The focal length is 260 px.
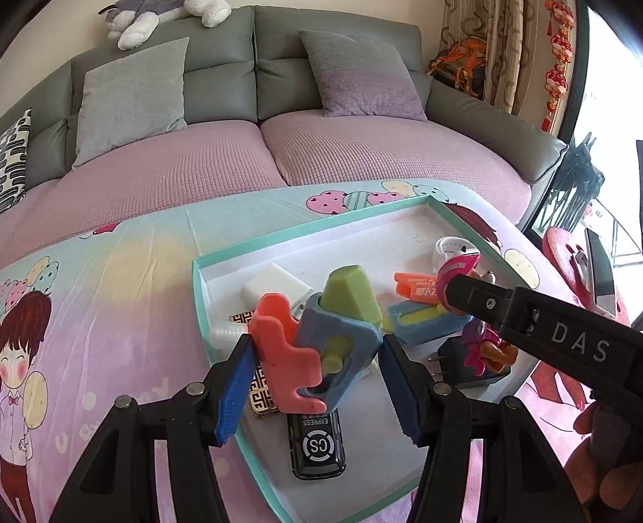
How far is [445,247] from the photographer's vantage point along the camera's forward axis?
267 millimetres

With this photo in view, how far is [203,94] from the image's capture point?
641 mm

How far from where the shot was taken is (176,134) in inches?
21.78

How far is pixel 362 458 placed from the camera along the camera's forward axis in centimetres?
13.0

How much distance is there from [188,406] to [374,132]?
647mm

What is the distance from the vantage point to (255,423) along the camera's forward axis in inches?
5.61

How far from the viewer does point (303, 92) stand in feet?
2.405

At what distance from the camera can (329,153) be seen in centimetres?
47.0

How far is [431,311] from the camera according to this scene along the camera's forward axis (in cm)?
18.3

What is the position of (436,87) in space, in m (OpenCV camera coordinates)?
(0.532, -0.809, 0.894)

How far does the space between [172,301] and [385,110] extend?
32.29 inches

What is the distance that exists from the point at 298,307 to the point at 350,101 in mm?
723

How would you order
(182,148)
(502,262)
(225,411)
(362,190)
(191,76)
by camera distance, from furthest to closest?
(191,76), (182,148), (362,190), (502,262), (225,411)

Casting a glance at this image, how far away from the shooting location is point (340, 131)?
1.835 ft

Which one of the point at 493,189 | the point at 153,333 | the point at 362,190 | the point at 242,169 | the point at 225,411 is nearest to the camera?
the point at 225,411

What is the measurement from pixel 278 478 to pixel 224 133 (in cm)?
69.0

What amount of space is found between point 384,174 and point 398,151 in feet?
0.304

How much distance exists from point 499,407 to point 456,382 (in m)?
0.103

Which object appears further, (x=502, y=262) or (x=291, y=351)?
(x=502, y=262)

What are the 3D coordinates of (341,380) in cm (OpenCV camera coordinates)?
(1.0, 5.6, 11.2)

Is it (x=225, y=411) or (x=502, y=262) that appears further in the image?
(x=502, y=262)

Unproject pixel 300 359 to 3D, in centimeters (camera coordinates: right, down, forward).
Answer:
(-0.9, 4.2, 10.5)

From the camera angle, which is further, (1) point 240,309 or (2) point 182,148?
(2) point 182,148
